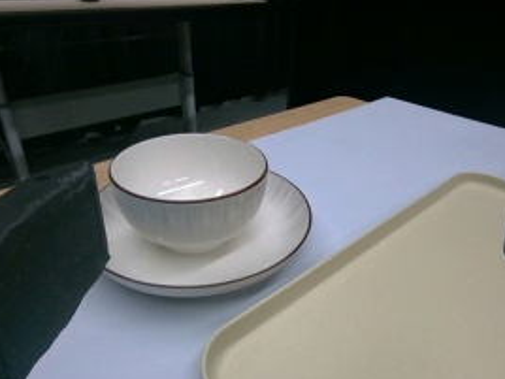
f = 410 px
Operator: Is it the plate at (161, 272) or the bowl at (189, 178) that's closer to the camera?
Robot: the plate
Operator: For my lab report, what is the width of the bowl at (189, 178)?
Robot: approx. 10.2 centimetres
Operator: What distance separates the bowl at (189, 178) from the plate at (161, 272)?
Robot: approx. 9.3 centimetres
